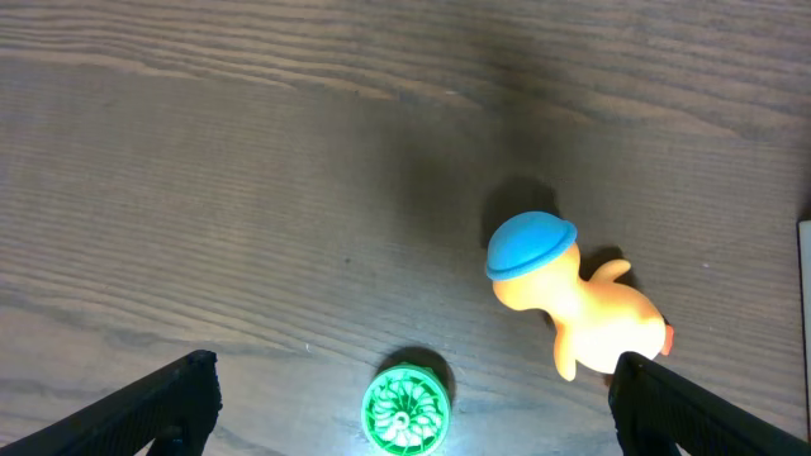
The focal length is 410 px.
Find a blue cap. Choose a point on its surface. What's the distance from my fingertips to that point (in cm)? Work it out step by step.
Where the fingertips would meet: at (404, 374), depth ≈ 9.5 cm
Blue cap: at (534, 236), depth ≈ 21.4 cm
Ahead = object depth − fingertip depth = 21.4 − 9.5 = 11.9 cm
Right of the fingertips ≈ 6.6 cm
Down from the fingertips ≈ -3.0 cm
Straight-line distance = √(ahead² + right² + down²) = √(11.9² + 6.6² + (-3.0)²) = 13.9 cm
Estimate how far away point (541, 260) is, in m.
0.21
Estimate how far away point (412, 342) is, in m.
0.26
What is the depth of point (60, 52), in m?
0.33
